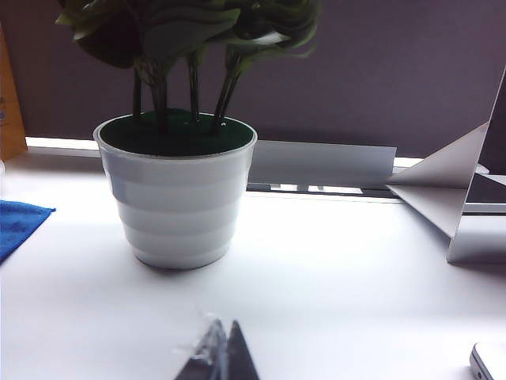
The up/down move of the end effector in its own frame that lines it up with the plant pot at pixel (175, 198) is 0.083m down.
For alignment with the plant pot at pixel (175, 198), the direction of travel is left.
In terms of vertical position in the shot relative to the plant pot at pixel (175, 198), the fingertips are further down.
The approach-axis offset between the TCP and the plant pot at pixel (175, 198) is 0.214m.
